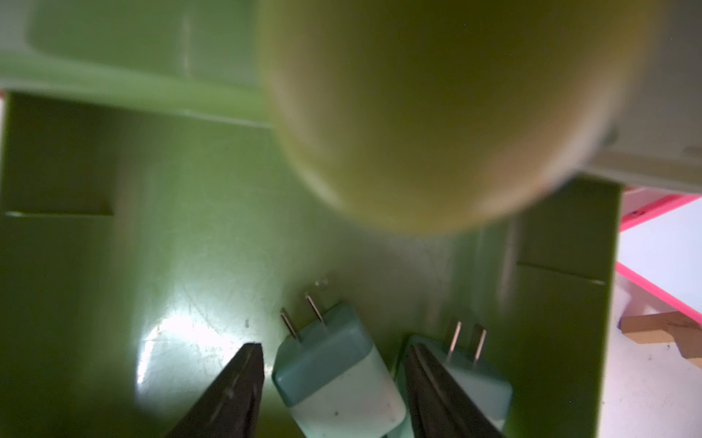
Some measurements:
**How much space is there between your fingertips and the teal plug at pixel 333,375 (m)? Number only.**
0.008

